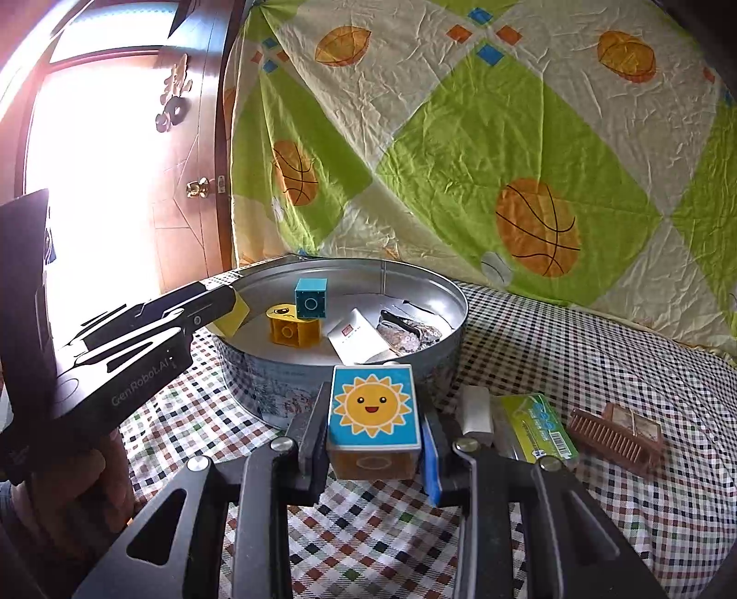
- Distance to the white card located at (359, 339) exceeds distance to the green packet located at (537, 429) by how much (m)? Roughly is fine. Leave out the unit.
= 0.09
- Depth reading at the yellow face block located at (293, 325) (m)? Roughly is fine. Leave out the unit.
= 0.29
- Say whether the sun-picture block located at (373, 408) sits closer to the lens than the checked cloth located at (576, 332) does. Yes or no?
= yes
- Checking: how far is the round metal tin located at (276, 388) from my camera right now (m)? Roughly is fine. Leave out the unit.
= 0.18
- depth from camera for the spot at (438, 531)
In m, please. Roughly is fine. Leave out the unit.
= 0.13
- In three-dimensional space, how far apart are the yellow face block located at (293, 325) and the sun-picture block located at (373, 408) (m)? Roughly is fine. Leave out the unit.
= 0.21
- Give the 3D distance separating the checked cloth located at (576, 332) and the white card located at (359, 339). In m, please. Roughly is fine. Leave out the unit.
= 0.33
